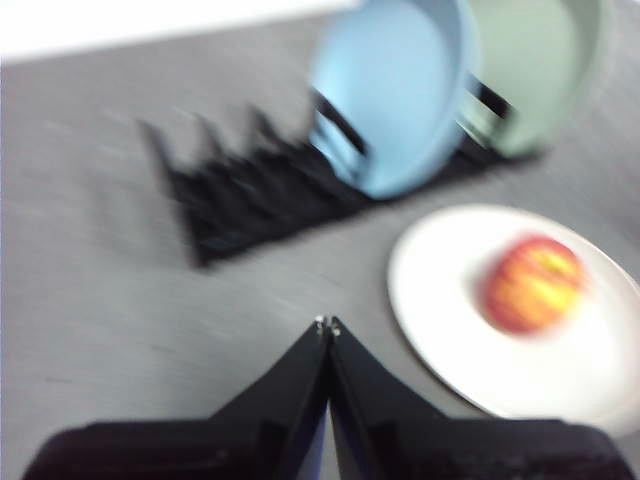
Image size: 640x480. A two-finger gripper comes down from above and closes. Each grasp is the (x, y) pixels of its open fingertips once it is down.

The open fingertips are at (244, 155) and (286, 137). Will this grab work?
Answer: Yes

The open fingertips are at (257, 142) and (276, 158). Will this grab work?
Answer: No

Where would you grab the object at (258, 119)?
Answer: [[251, 128], [290, 172]]

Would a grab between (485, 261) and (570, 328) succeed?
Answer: Yes

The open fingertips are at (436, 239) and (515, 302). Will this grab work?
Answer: No

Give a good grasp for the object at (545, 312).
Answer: [[478, 259], [590, 316]]

